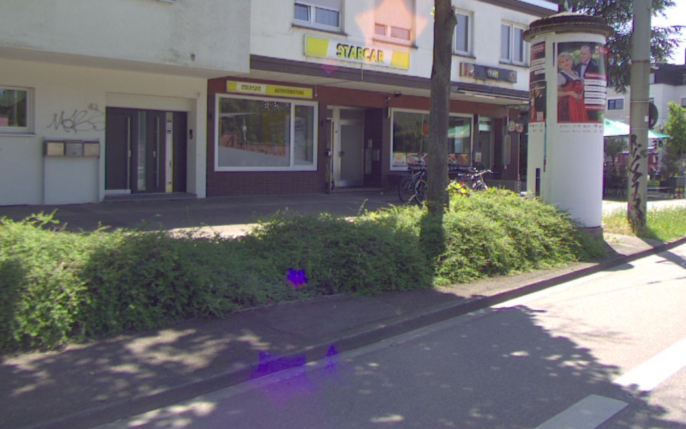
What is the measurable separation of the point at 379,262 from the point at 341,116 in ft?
46.2

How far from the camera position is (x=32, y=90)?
13.7 meters

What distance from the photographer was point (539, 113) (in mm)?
12483

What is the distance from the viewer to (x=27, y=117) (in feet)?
45.0

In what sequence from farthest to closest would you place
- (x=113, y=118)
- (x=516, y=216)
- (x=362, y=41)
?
(x=362, y=41), (x=113, y=118), (x=516, y=216)

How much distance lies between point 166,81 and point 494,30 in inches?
452

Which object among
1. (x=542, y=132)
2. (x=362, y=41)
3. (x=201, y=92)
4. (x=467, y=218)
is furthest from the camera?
(x=362, y=41)

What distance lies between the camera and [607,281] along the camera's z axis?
29.3 ft

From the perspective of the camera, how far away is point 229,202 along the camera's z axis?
16.0m

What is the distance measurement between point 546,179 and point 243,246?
6.87 m

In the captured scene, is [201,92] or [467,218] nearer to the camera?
[467,218]

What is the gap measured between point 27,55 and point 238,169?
6.28m

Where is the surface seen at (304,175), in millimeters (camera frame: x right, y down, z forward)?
(-1156, -1135, 19112)

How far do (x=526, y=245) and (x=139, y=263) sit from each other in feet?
18.6

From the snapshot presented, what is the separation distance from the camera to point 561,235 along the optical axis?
1027cm

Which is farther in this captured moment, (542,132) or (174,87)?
(174,87)

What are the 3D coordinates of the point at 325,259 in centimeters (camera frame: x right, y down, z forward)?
(-20, 49, 737)

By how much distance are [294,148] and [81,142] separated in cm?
637

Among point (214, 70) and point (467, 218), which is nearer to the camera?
point (467, 218)

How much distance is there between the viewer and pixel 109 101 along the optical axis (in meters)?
15.1

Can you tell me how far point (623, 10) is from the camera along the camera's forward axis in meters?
32.8

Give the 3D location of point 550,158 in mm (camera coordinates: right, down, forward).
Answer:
(3913, -1019, 12407)

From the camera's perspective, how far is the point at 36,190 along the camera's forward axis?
13835 millimetres
